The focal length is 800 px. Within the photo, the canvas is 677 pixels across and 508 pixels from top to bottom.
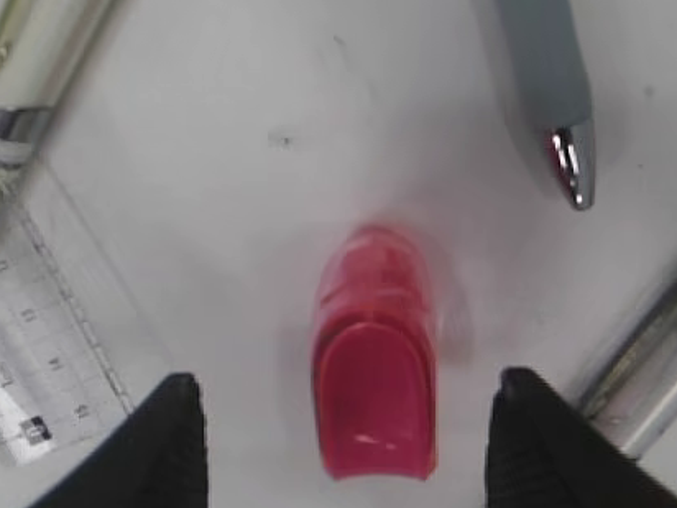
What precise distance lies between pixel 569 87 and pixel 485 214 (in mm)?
28

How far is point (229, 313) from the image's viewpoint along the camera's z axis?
0.159 metres

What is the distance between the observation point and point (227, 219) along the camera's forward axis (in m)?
0.152

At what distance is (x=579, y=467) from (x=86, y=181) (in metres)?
0.103

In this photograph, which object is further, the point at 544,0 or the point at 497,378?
the point at 497,378

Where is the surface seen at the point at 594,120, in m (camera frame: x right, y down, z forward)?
(0.045, -0.023, 0.140)

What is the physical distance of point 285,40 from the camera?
14.0 cm

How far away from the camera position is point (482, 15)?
0.135 metres

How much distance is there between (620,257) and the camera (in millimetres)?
148

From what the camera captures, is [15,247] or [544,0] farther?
[15,247]

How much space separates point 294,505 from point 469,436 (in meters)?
0.040

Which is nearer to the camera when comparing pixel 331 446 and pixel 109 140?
pixel 331 446

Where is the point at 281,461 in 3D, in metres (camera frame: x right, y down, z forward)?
(-0.012, 0.043, 0.170)

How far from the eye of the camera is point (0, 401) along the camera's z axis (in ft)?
0.507

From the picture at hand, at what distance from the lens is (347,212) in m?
0.149

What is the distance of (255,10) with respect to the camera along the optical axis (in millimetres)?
138

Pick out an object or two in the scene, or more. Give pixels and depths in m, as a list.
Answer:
- grey pen [536, 10]: 0.127 m
- pink pencil sharpener [378, 357]: 0.121 m
- yellow-green pen [53, 10]: 0.133 m

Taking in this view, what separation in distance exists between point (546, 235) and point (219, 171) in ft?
0.202
